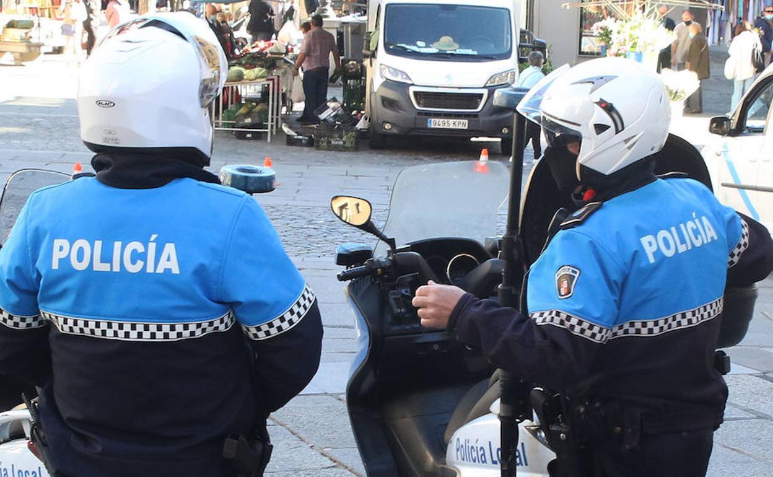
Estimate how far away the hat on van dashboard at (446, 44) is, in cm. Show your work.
Edge pixels: (433, 43), (459, 47)
Actual size ≈ 36.3 cm
Size in pixels = sqrt((459 - 433)^2 + (47 - 43)^2) = 26 px
Focal length ≈ 1040 px
Depth = focal length * actual size / size in pixels = 1040 * 36.3 / 26 = 1452.0 cm
